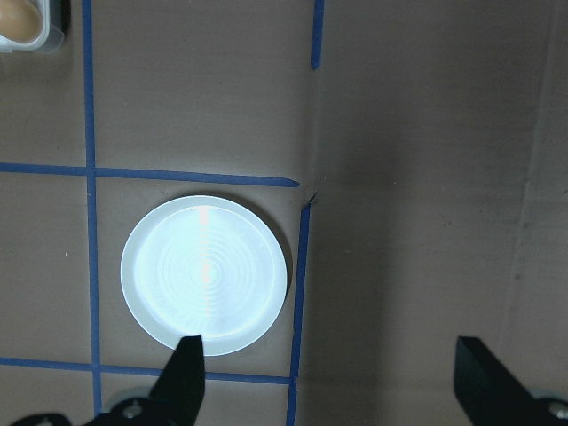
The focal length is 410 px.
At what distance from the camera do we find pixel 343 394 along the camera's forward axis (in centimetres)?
48.7

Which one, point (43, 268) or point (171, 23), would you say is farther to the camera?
point (43, 268)

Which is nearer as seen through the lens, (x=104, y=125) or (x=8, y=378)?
(x=104, y=125)

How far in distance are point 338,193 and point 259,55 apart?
166mm

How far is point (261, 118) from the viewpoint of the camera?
434 mm

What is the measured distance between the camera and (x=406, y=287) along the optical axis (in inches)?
18.17

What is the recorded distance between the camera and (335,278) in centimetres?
46.2

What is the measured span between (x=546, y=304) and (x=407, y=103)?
27.5 cm

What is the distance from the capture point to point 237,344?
0.468 meters

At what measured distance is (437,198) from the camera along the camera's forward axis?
44.3cm

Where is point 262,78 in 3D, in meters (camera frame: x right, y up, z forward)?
(-0.027, 0.140, 0.427)

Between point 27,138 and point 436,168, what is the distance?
1.455ft

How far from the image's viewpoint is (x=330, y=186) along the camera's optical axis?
445 mm

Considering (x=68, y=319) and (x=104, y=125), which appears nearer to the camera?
(x=104, y=125)

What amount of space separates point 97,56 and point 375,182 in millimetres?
322

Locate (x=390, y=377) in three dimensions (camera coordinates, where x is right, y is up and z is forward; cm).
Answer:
(12.1, -19.3, 48.1)

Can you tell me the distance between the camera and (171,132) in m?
0.440

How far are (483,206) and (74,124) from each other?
44.9 cm

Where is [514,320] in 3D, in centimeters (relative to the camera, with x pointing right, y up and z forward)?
(25.6, -12.2, 46.4)

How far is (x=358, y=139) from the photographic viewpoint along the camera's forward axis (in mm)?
435

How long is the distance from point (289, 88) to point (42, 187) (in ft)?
0.966
